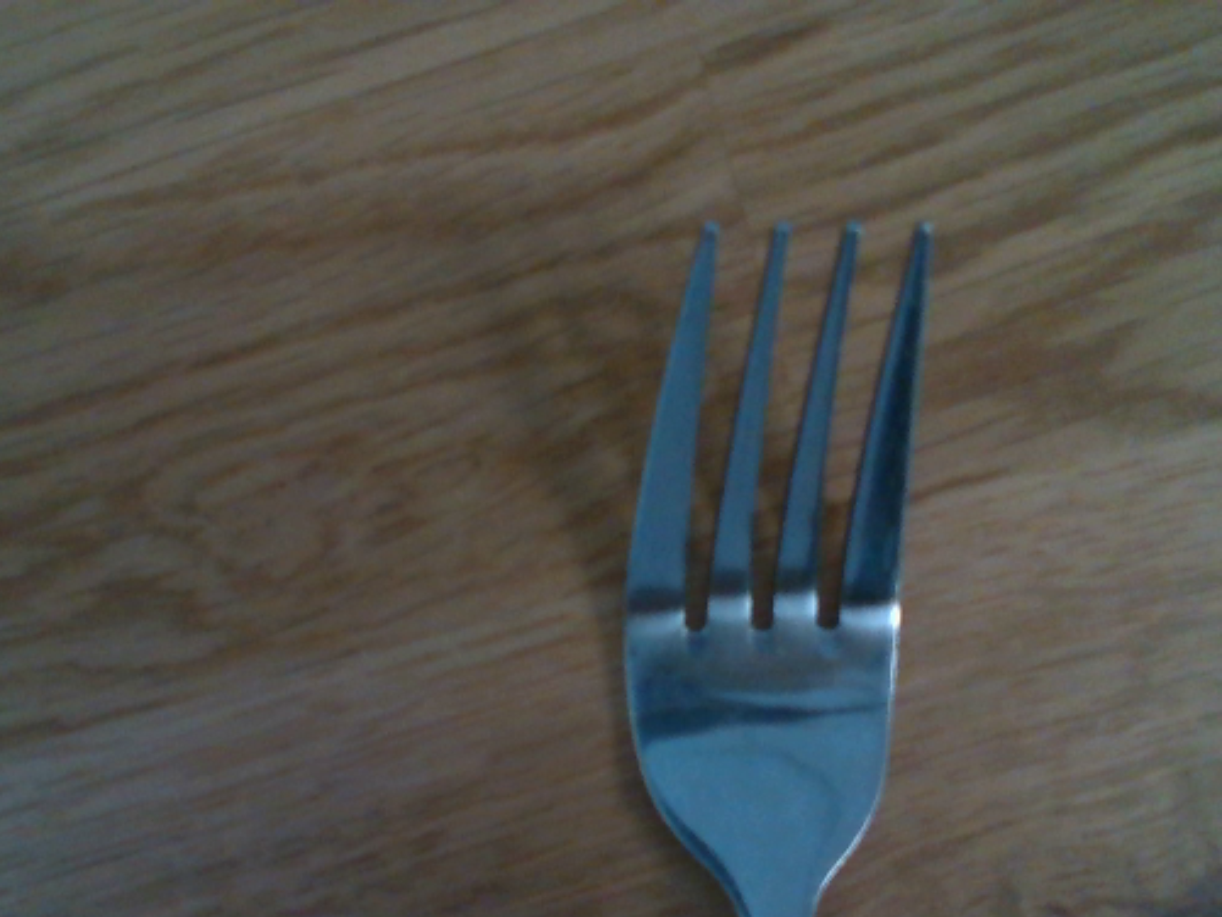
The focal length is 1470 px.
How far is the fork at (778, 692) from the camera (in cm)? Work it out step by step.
Actual size ~ 2.7 cm
Edges: (625, 680), (893, 702)
Size in pixels = sqrt((893 - 625)**2 + (702 - 680)**2) = 269 px
Depth = focal length * actual size / size in pixels = 1470 * 2.7 / 269 = 14.8 cm
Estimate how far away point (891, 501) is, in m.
0.151
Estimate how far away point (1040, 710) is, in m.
0.154
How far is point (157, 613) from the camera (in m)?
0.149
